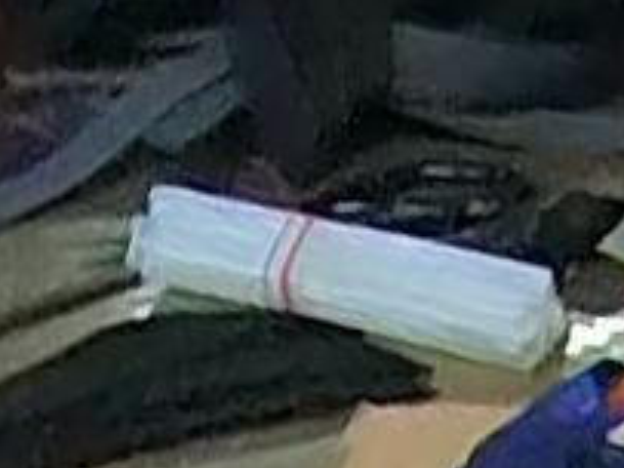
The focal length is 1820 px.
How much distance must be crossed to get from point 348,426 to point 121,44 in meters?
0.318

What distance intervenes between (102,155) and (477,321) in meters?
0.263

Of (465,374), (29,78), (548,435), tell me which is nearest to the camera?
(548,435)

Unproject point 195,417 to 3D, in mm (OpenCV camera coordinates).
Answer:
(-42, 66, 665)

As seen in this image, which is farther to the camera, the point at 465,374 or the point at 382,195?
the point at 382,195

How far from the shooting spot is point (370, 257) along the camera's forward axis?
0.710 m

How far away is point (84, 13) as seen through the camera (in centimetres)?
92.1

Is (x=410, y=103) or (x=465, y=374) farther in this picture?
(x=410, y=103)

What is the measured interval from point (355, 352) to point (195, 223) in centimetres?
10.1

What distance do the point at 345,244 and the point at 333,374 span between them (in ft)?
0.200

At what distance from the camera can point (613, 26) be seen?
885 mm

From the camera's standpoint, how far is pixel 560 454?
0.509 metres

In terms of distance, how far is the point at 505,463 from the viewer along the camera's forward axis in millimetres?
525

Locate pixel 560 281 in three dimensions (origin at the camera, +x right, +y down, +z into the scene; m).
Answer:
(0.097, 0.018, 0.706)

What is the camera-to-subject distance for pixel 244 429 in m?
0.657

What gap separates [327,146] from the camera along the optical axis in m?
0.836

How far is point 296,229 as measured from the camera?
71.9 centimetres

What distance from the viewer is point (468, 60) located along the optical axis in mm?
864

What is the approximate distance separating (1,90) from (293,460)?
0.367 m

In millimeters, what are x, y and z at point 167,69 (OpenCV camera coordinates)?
(-68, -78, 880)

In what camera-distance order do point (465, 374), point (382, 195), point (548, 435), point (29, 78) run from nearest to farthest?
1. point (548, 435)
2. point (465, 374)
3. point (382, 195)
4. point (29, 78)

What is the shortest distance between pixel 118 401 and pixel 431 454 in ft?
0.409
